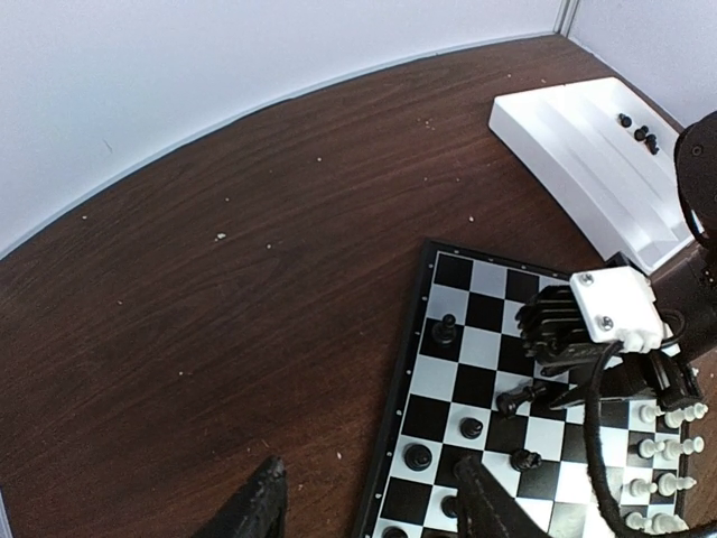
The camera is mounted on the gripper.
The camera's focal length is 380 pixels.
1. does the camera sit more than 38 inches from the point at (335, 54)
no
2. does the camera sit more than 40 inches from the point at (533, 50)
no
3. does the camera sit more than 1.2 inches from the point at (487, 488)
yes
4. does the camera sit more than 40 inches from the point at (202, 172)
no
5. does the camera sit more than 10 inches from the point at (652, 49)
yes
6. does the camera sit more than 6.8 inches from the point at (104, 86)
yes
